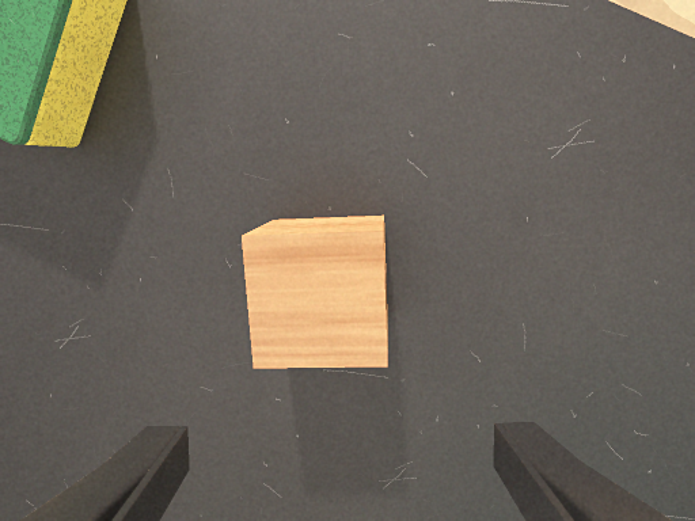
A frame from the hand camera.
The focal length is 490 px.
> The block at x=318, y=292 is how far from the camera? A rough figure will do.
Roughly 6 in.
> Along the viewing direction, how far away is point x=76, y=134? A rough figure will do.
Roughly 8 in.
> Which of the two, point x=382, y=514 or point x=92, y=50, is further from the camera?
That would be point x=382, y=514.
> need distance point x=92, y=50 to the block at x=318, y=292
A rough figure will do.
My estimate is 5 in.
> Estimate the camera's range to point x=50, y=349. A rough figure will do.
The depth is 9 in.
> Give an estimate of the distance between point x=76, y=134 and point x=479, y=251. A rough figure will do.
I'd say 7 in.
